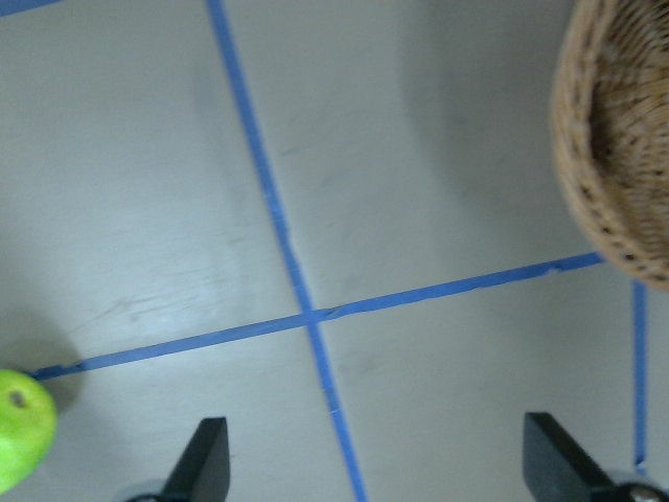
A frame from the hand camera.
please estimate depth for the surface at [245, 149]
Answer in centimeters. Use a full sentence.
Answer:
The depth of the surface at [245, 149] is 30.4 centimetres.
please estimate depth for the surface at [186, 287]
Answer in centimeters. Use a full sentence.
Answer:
The depth of the surface at [186, 287] is 33.7 centimetres.
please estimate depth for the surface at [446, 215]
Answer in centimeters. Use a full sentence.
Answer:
The depth of the surface at [446, 215] is 32.3 centimetres.
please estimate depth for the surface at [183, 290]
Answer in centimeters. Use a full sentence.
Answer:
The depth of the surface at [183, 290] is 33.8 centimetres.
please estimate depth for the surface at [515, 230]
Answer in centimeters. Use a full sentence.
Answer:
The depth of the surface at [515, 230] is 32.7 centimetres.
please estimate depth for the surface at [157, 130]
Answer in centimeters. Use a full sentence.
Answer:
The depth of the surface at [157, 130] is 29.9 centimetres.
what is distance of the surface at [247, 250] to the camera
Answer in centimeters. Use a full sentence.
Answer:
The surface at [247, 250] is at a depth of 32.8 centimetres.
